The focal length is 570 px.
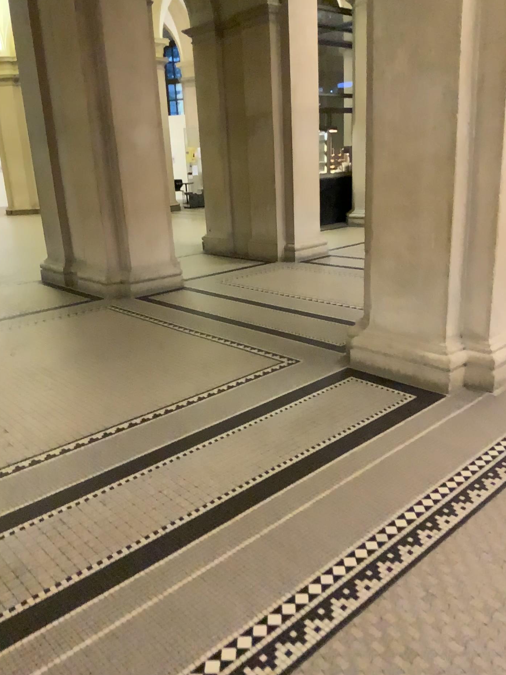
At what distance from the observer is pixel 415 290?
3501 mm

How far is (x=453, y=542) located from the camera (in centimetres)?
212

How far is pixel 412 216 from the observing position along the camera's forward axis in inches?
134

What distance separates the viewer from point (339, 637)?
1717mm

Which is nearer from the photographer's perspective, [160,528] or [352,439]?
[160,528]

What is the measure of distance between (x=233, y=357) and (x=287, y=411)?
985 mm

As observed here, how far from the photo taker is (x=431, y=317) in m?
3.47

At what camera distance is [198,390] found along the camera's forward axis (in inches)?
142

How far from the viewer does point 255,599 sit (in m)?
1.88

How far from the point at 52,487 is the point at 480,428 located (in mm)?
2110

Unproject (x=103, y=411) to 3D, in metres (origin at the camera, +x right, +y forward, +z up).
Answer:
(-0.88, 3.38, -0.44)

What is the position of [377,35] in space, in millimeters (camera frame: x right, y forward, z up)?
(713, 3273, 1734)

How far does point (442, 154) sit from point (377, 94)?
0.55 m

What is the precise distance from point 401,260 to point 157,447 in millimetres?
1840

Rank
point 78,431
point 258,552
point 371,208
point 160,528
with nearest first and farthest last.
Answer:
point 258,552
point 160,528
point 78,431
point 371,208

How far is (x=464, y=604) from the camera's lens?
182cm

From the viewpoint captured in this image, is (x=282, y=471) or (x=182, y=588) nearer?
(x=182, y=588)

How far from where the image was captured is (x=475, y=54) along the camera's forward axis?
3002mm

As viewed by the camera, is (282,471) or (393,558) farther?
(282,471)

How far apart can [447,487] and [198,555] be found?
3.59ft

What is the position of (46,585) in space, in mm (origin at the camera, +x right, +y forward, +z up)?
(-710, 1987, -854)

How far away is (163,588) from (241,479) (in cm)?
71

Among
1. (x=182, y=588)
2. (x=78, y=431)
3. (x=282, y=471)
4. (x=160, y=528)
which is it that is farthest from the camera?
(x=78, y=431)
